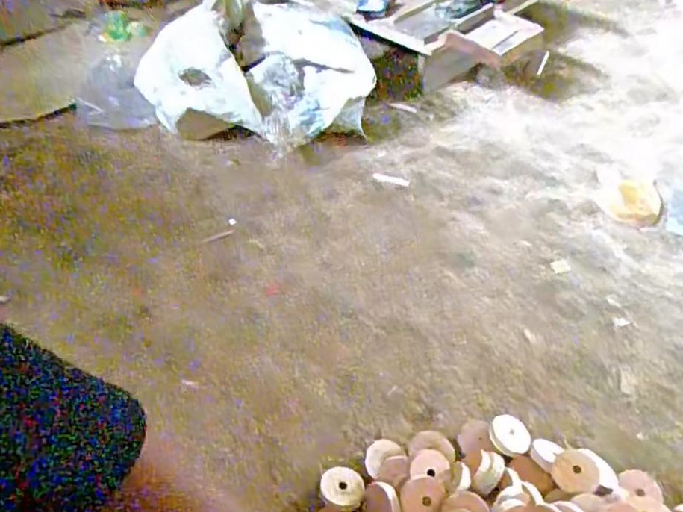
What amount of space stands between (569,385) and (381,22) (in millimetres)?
851

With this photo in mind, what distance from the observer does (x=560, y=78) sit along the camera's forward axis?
144.5 centimetres

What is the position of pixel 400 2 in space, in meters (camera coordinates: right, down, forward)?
(0.131, -0.563, 1.251)

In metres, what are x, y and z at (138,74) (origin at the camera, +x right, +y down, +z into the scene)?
(-0.398, -0.356, 1.093)

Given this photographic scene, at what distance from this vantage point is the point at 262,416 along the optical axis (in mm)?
784

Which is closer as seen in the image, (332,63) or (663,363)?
(663,363)

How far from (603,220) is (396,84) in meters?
0.59

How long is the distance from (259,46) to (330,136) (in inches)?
8.99

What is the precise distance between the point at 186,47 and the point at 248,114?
176 mm

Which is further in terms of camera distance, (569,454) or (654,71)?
(654,71)

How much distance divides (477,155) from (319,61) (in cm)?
39.3

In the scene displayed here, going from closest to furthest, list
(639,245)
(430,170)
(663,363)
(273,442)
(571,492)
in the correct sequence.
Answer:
1. (571,492)
2. (273,442)
3. (663,363)
4. (639,245)
5. (430,170)

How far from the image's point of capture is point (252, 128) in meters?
1.10

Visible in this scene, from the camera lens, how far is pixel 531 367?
0.86 m

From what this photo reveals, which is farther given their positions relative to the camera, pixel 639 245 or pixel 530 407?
pixel 639 245

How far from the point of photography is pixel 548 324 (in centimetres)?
91.7

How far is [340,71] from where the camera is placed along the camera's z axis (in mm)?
1118

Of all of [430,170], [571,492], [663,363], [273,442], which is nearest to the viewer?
[571,492]

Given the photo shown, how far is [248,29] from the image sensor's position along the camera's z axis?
1.08 m

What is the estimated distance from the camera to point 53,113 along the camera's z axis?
3.985ft

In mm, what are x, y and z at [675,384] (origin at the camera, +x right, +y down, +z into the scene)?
(477, 182, 842)

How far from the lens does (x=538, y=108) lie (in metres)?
1.34

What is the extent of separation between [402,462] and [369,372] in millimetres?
191
